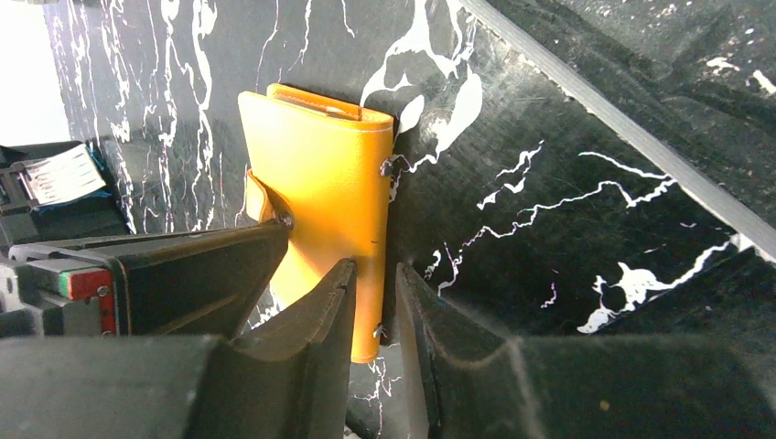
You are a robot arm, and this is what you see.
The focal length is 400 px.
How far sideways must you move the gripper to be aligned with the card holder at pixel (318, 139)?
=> Just about 19 millimeters left.
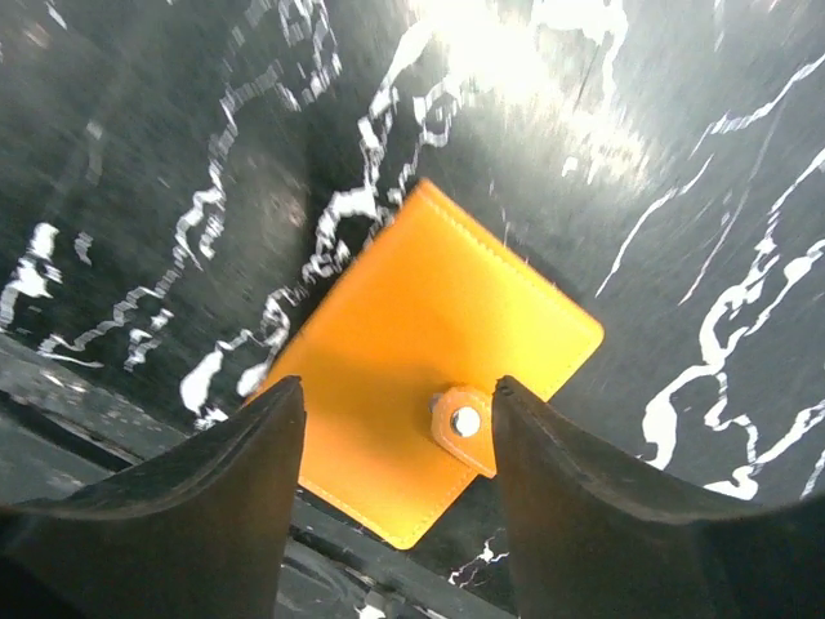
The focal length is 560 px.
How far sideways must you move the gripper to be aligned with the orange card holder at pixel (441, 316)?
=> Just about 14 millimeters right.
